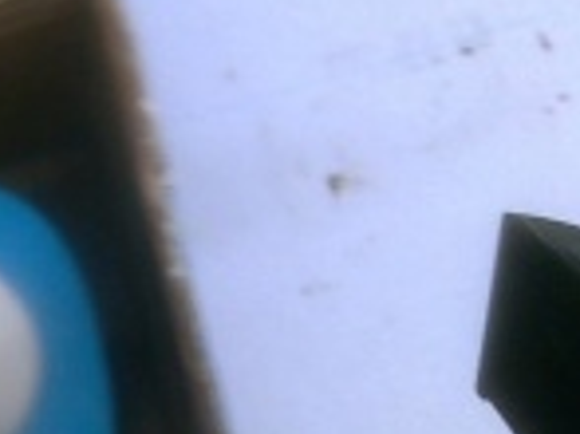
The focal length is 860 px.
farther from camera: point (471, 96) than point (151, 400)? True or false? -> True.
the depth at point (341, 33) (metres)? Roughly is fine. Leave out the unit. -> 0.35
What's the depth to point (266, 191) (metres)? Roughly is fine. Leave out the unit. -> 0.33
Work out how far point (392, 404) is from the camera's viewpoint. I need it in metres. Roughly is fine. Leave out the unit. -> 0.33
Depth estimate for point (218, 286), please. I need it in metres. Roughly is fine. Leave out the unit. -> 0.32
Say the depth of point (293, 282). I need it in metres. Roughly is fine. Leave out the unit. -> 0.33
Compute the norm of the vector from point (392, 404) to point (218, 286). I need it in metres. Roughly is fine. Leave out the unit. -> 0.08
